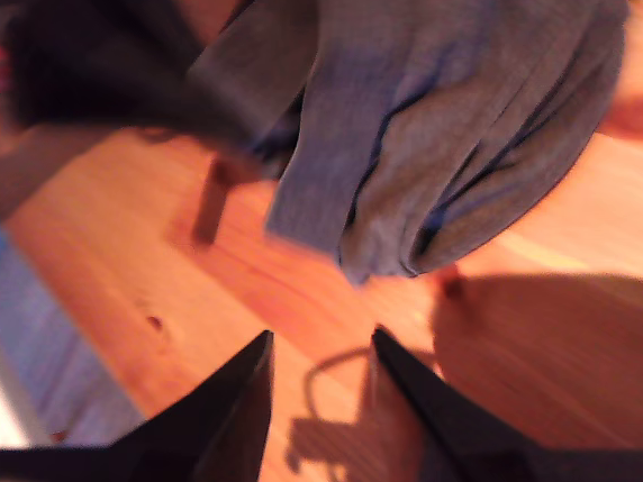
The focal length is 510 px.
| the spot at pixel (279, 421) depth (centimetres) | 24.4 |
| the spot at pixel (14, 56) camera depth (centimetres) | 15.2 |
| point-to-point distance the spot at pixel (347, 406)–the spot at pixel (461, 175) (centimetres) | 11.1 |
| spatial distance the spot at pixel (279, 421) to the spot at pixel (532, 89) (centimetres) | 18.2 |
| depth of the spot at pixel (461, 175) (centimetres) | 20.8 |
| viewer distance to the spot at pixel (347, 406) (centimetres) | 22.6 |
| the spot at pixel (14, 56) ↔ the spot at pixel (429, 41) distance (centimetres) | 15.0 |
| the spot at pixel (54, 141) depth estimate (centimetres) | 44.5 |
